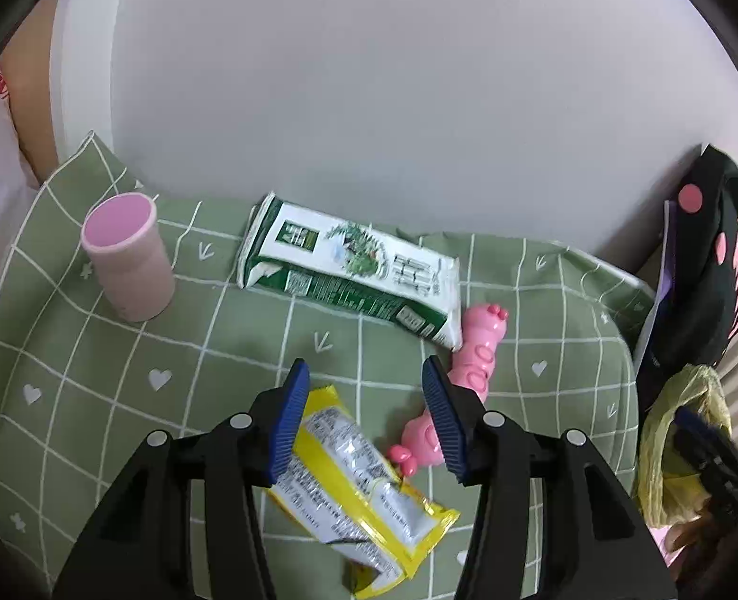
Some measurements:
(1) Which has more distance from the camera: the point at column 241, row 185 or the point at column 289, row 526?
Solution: point at column 241, row 185
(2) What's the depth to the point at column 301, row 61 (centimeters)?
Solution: 13.5
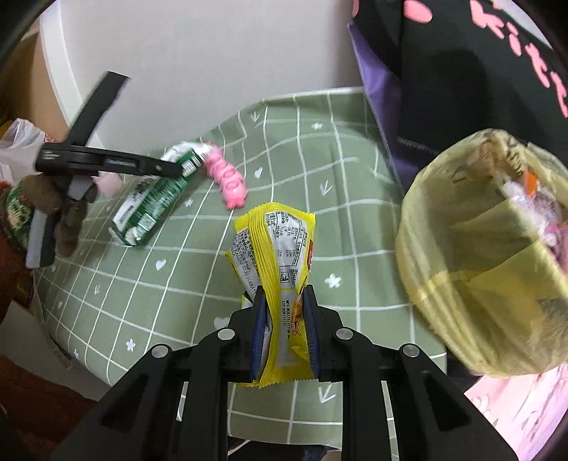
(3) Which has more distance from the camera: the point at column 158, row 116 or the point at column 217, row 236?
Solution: point at column 158, row 116
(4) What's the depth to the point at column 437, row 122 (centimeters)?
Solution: 16.7
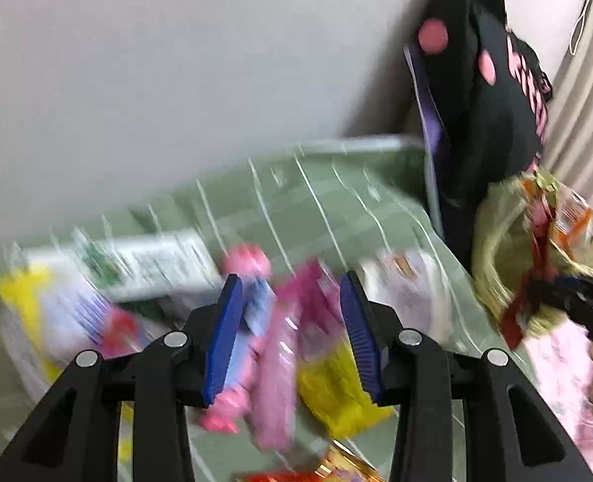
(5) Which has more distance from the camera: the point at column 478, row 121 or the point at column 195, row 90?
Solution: point at column 478, row 121
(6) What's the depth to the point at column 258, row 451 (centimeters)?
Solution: 17.5
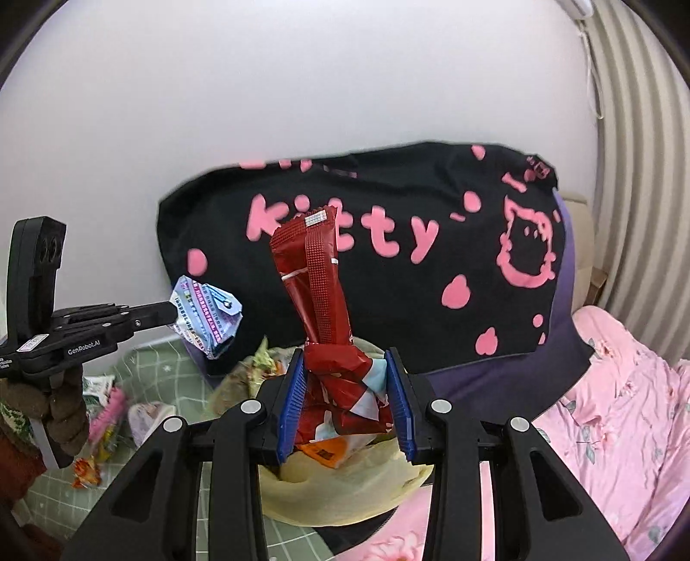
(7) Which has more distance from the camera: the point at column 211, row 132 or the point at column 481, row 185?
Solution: point at column 481, row 185
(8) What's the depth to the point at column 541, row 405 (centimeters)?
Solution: 48.9
